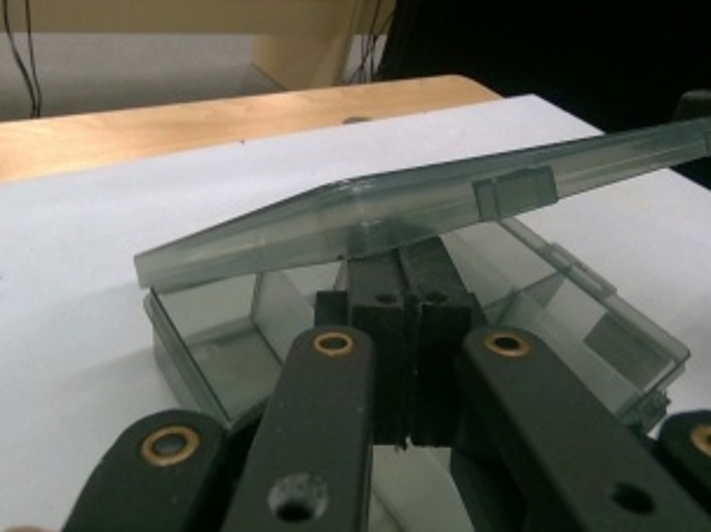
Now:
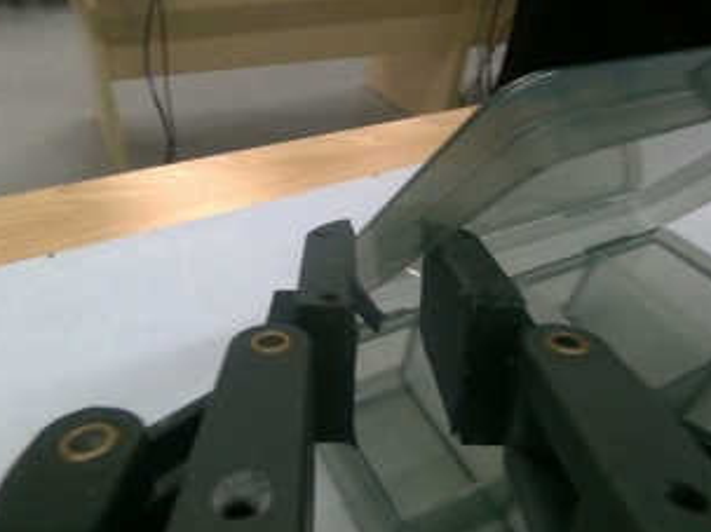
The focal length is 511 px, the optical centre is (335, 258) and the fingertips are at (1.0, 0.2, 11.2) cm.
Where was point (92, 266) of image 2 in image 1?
out of view
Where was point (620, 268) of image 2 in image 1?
[456, 235]
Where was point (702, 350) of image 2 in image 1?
[500, 289]
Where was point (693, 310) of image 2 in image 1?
[496, 260]
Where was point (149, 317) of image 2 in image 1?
out of view
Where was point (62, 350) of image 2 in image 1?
out of view
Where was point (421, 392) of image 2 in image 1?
[269, 331]
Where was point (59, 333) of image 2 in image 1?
out of view
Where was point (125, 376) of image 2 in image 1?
out of view
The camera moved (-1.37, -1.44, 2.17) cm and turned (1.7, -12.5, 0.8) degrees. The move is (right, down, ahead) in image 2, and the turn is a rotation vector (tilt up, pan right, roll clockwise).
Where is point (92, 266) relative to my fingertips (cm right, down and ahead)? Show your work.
Match in image 1: out of view, so can't triangulate
Depth by eye ≈ 25.5 cm
Right of the camera = (x - centre x) · depth / focal length = (92 - 335) · 25.5 / 511 = -12.1 cm
Down from the camera = (y - centre y) · depth / focal length = (266 - 258) · 25.5 / 511 = 0.4 cm
Offset = (right, down, depth) - fingertips = (-12.1, 0.4, 25.5) - (1.0, 0.2, 11.2) = (-13.1, 0.2, 14.3) cm
Between the fingers? no
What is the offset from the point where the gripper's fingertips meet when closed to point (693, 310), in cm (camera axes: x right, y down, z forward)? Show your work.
Match in image 1: (496, 260)
Lens distortion: small
With the camera's turn undone = (496, 260) rotated by (-1.7, 12.5, -0.8) degrees = (630, 273)
Disparity in x = 630 - 693 = -63 px
Pixels from centre = 630 - 335 = 295 px
Depth = (focal length · move right - pixels from centre · move ahead) / disparity = (511 · (-1.37) - 295 · 2.17) / (-63) = (-700.07 - 640.15) / (-63) = -1340.22 / (-63) = 21.3 cm
Right of the camera ≈ 15.1 cm
Down from the camera ≈ 2.2 cm
Offset = (right, down, depth) - fingertips = (15.1, 2.2, 21.3) - (1.0, 0.2, 11.2) = (14.1, 2.0, 10.1) cm
Between the fingers? no
